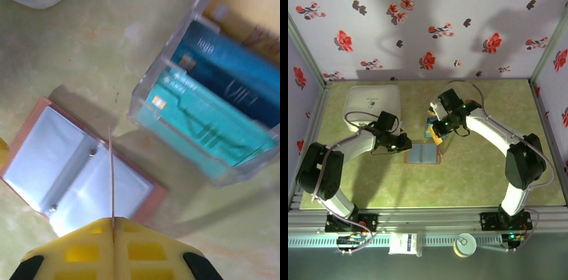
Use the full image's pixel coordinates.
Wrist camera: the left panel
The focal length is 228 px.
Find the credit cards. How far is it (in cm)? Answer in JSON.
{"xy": [206, 122], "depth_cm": 16.7}
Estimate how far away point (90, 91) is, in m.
0.23
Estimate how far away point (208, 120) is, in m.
0.17
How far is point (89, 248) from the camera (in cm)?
7.1
